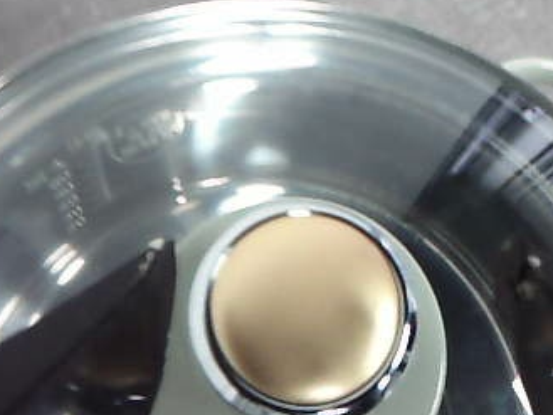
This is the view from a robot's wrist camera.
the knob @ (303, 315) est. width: 4 cm
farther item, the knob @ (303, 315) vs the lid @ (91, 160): the lid
